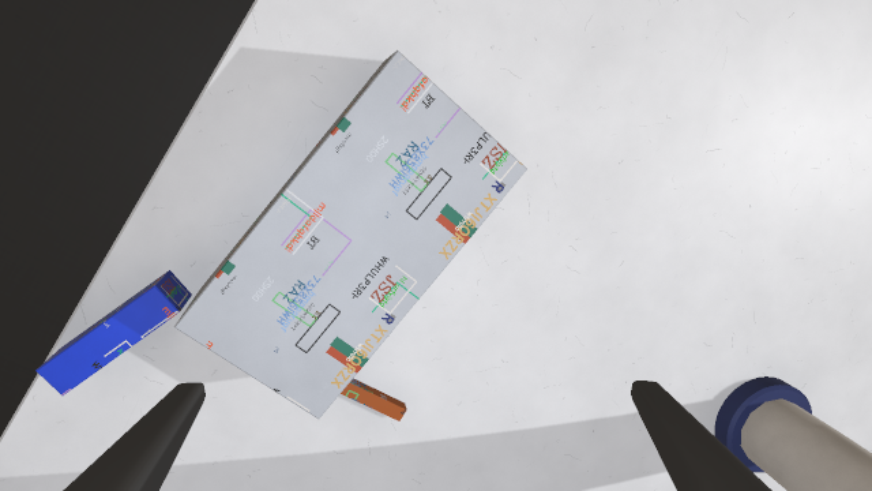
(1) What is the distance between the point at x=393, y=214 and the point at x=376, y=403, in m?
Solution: 0.177
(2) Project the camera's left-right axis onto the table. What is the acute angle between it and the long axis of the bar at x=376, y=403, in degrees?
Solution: 32
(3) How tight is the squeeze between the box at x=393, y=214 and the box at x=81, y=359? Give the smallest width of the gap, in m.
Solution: 0.007
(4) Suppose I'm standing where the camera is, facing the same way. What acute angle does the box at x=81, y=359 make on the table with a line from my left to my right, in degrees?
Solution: 34
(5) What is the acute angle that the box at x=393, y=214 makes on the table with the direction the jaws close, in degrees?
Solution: 50
